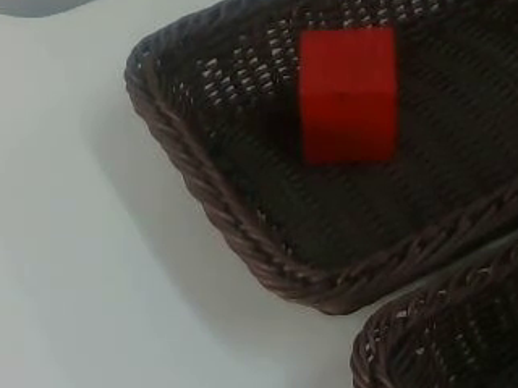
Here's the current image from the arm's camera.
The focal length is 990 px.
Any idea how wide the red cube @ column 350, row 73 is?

roughly 0.048m

